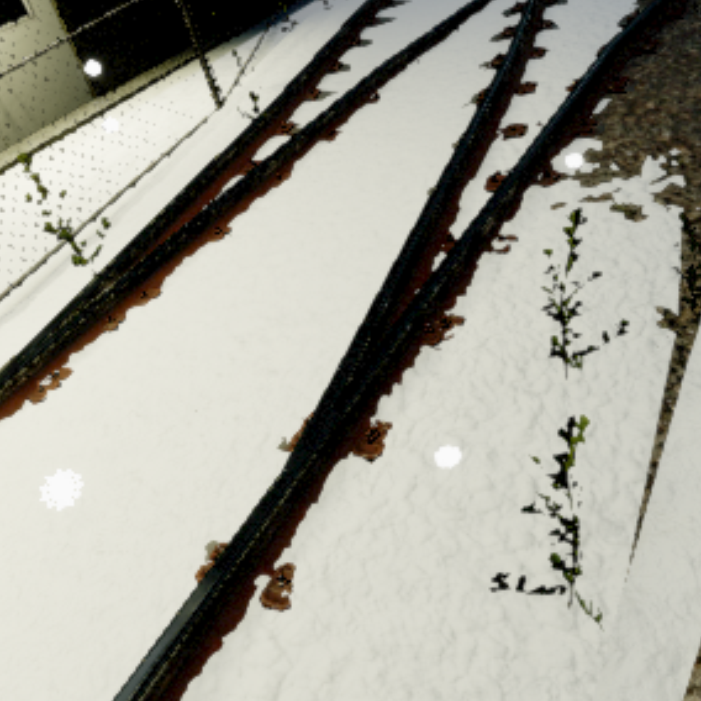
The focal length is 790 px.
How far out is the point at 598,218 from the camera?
4374mm

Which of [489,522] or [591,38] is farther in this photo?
[591,38]

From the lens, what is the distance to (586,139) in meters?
5.11

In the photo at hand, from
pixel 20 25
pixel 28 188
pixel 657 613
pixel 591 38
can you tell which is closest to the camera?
pixel 657 613

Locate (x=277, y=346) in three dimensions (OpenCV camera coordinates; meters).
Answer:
(-0.39, -0.04, 4.14)

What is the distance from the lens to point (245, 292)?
4.71 m

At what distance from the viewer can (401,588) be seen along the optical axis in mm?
2797

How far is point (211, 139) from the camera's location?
7319mm

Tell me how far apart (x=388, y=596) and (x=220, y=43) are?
415 inches

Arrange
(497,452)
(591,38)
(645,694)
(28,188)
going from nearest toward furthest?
1. (645,694)
2. (497,452)
3. (591,38)
4. (28,188)

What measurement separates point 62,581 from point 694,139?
170 inches

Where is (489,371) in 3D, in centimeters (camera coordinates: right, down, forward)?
(61, 7, 355)

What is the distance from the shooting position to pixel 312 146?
247 inches

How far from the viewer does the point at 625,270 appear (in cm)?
398

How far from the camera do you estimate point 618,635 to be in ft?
8.69

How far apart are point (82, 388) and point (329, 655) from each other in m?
2.32

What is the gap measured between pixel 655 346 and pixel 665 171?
1592 millimetres

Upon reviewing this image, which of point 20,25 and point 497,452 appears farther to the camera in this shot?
point 20,25

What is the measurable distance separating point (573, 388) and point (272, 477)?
1316mm

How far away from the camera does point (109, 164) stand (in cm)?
817

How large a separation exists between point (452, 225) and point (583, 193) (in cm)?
78

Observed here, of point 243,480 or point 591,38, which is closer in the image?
point 243,480

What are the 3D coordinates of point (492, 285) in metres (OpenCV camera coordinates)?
(0.71, -0.35, 4.03)
